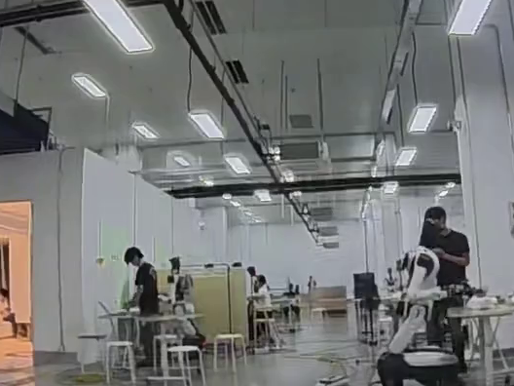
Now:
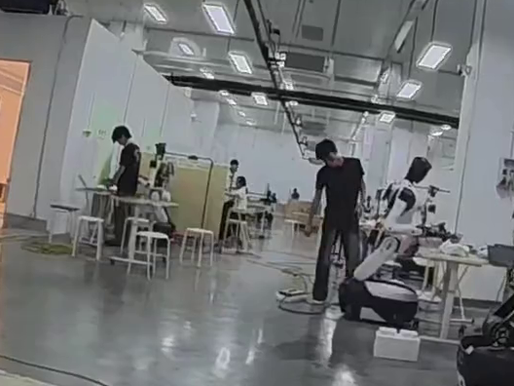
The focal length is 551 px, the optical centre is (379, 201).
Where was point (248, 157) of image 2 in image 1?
[263, 255]
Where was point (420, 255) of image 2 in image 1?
[450, 316]
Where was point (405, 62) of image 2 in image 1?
[396, 131]
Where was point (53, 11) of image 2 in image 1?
[44, 146]
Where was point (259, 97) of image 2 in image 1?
[262, 194]
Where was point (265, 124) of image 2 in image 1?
[273, 219]
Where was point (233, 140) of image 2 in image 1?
[245, 241]
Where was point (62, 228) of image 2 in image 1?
[93, 357]
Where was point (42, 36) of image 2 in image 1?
[38, 173]
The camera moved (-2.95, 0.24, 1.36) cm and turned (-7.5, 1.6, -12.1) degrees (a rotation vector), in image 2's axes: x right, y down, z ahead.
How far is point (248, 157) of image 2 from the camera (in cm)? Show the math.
In image 1: (263, 255)
Lens distortion: small
With the camera's turn undone = (263, 255) rotated by (7.5, -1.6, 12.1) degrees = (246, 156)
Shift in x = 246 - 248 = -2 px, too small to triangulate
Estimated depth ≈ 750.8 cm
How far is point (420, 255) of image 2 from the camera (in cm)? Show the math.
In image 1: (450, 316)
Lens distortion: small
With the camera's turn undone = (450, 316) rotated by (7.5, -1.6, 12.1) degrees = (416, 253)
Shift in x = 416 - 420 = -4 px, too small to triangulate
Estimated depth ≈ 436.5 cm
